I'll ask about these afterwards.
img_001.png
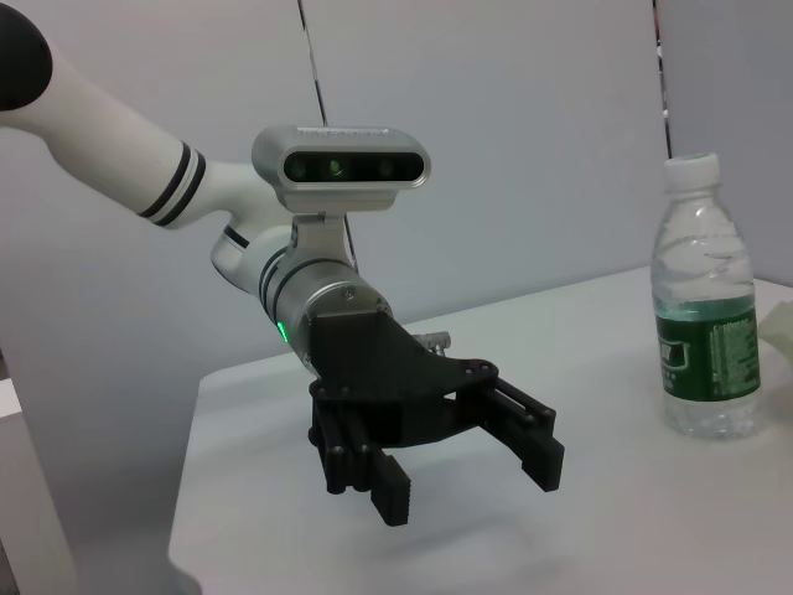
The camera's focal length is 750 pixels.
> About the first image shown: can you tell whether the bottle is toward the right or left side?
Right
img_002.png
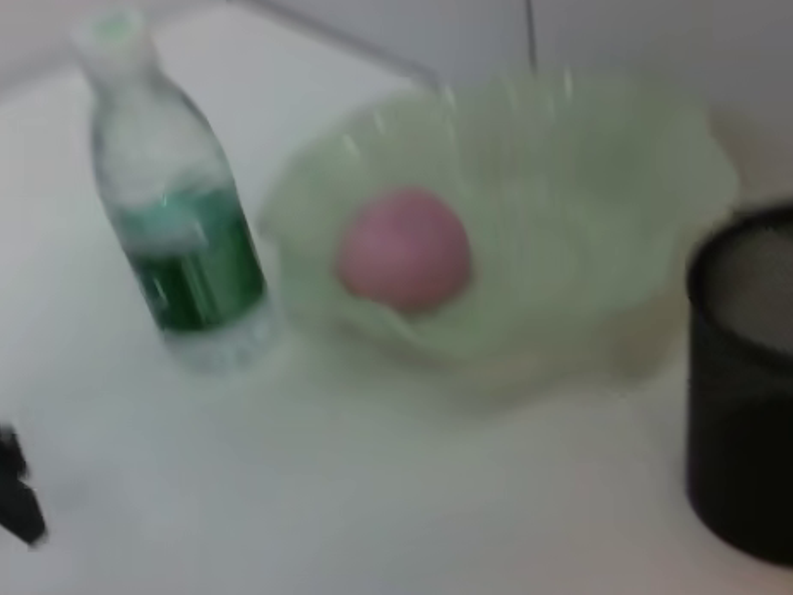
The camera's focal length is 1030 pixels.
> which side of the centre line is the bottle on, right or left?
Left
